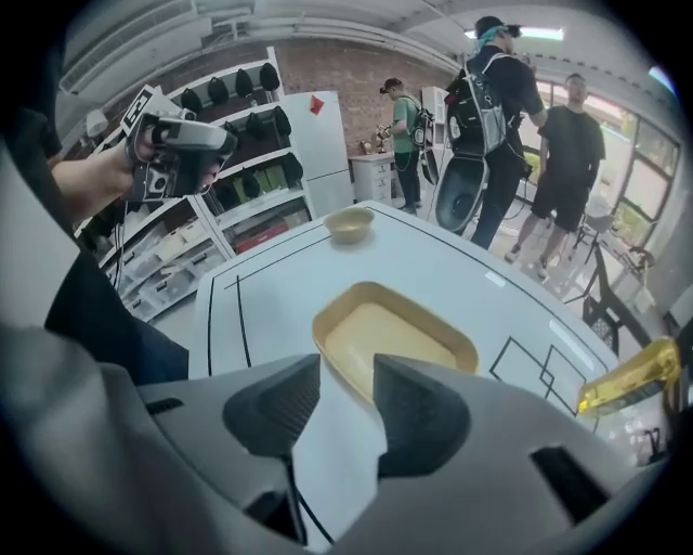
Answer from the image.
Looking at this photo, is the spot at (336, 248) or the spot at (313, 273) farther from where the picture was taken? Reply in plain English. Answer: My answer is the spot at (336, 248).
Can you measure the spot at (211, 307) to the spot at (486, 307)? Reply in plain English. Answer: About 51.4 cm.
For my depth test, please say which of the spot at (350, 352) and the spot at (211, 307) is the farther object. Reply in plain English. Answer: Farther: the spot at (211, 307)
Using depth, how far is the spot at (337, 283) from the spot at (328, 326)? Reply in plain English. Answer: Around 9.8 cm.
